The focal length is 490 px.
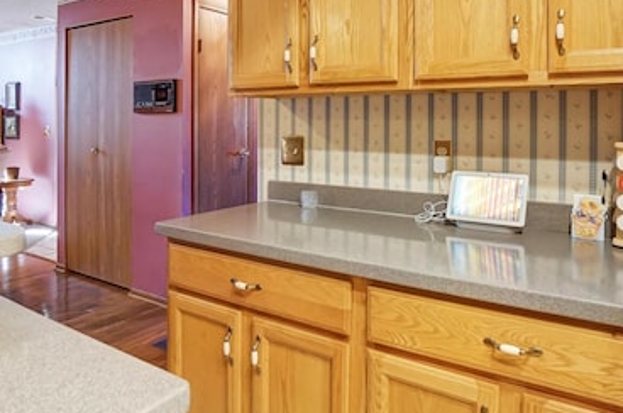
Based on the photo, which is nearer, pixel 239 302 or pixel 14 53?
pixel 239 302

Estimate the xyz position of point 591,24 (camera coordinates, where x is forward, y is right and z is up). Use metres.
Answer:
(1.25, 0.75, 0.49)

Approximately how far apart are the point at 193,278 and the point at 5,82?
633 centimetres

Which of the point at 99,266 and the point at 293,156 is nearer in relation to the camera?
the point at 293,156

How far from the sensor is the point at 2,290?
12.7 feet

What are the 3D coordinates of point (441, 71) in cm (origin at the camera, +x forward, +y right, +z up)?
(149, 41, 42)

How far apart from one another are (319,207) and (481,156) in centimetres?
70

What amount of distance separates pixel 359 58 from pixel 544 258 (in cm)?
86

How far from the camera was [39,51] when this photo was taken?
603cm

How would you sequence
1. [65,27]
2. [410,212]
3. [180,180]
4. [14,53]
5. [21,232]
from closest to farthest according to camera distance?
[21,232], [410,212], [180,180], [65,27], [14,53]

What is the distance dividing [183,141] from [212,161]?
11.7 inches

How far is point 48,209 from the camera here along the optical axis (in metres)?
6.21

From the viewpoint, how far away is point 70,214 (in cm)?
422

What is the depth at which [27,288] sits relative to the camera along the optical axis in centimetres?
392

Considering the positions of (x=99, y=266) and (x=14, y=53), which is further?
(x=14, y=53)

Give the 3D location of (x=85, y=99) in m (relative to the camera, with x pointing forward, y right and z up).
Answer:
(3.99, -1.84, 0.89)

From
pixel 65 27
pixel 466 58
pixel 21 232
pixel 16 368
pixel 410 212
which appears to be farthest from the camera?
pixel 65 27

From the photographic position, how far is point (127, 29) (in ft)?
11.9

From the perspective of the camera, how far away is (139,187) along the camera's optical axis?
365 centimetres

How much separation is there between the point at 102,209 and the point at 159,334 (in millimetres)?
1373

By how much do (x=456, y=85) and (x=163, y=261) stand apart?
105 inches

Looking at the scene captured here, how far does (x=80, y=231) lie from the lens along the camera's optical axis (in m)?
4.17

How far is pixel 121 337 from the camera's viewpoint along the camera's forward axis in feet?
10.1
